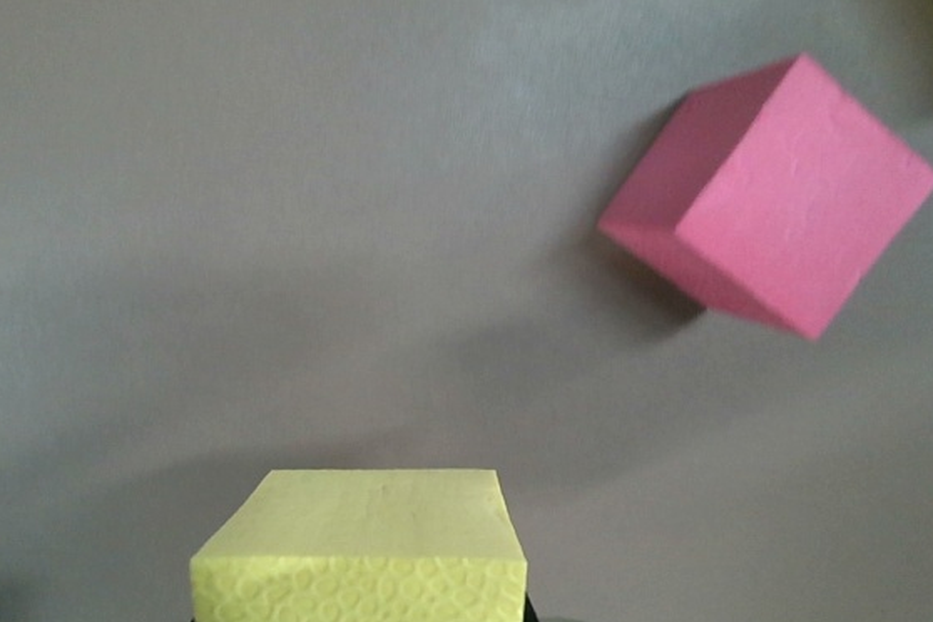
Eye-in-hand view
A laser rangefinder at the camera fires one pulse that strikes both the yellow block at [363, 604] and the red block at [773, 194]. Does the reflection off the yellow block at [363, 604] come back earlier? yes
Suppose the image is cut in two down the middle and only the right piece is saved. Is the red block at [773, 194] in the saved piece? yes
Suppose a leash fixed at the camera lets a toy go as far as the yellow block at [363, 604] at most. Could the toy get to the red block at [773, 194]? no
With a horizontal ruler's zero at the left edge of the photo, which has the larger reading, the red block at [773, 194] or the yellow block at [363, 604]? the red block
